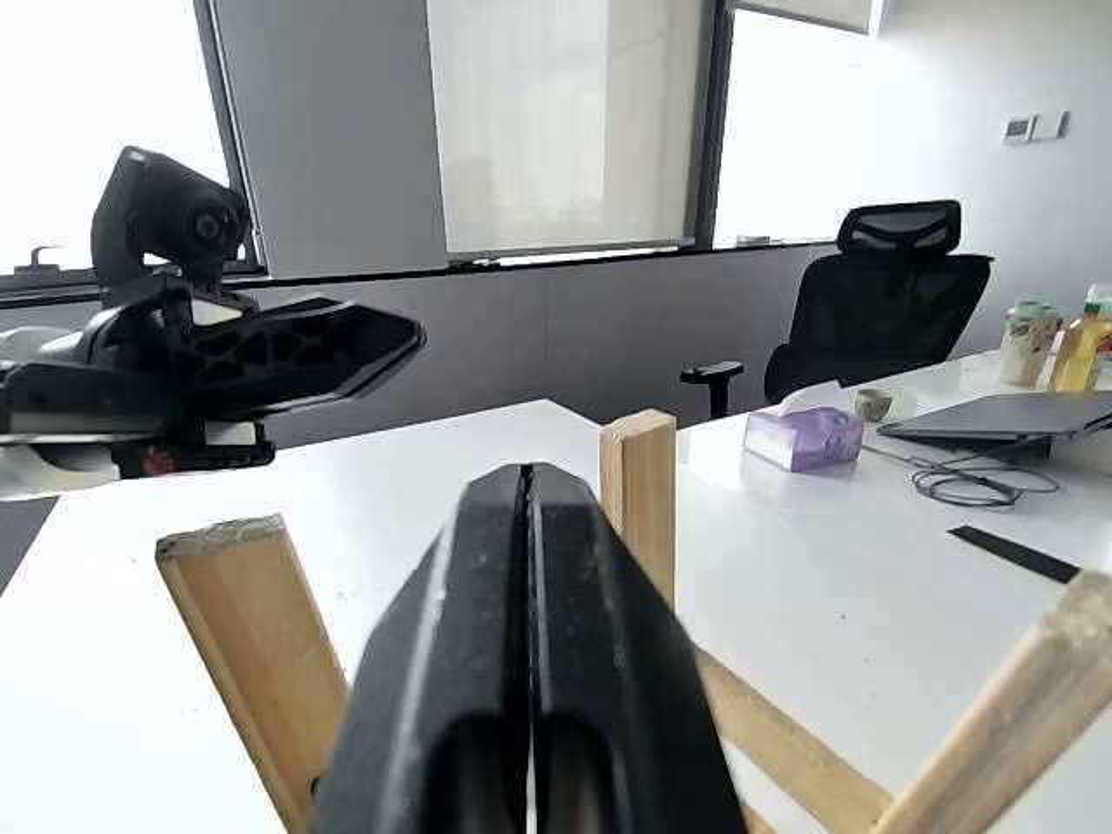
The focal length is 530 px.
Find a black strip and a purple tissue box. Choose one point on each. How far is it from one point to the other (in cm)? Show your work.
Black strip: pixel (1010, 551), depth ≈ 52.4 cm
Purple tissue box: pixel (801, 442), depth ≈ 70.4 cm
Offset in the image plane ≈ 16.3 cm
Depth offset = 70.4 - 52.4 = 18.0 cm
Total distance = √(offset in the image plane² + depth offset²) = √(16.3² + 18.0²) = 24.3 cm
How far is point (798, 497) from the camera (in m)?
0.65
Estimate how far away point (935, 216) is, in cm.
142.5
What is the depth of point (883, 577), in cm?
49.9
